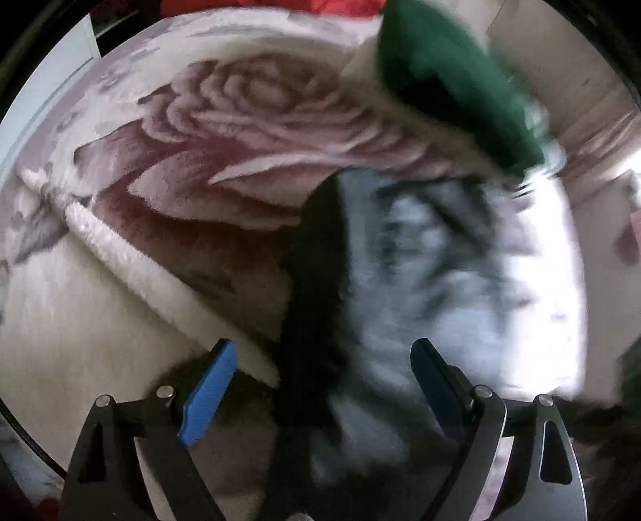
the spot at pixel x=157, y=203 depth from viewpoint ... 167 millimeters
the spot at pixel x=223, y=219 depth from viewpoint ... 176 millimeters
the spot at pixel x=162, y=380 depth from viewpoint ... 133 millimeters
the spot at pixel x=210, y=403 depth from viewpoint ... 79 millimeters
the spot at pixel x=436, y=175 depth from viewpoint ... 248 millimeters
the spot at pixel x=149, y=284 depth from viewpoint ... 143 millimeters
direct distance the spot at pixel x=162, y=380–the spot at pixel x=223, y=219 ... 130 millimeters
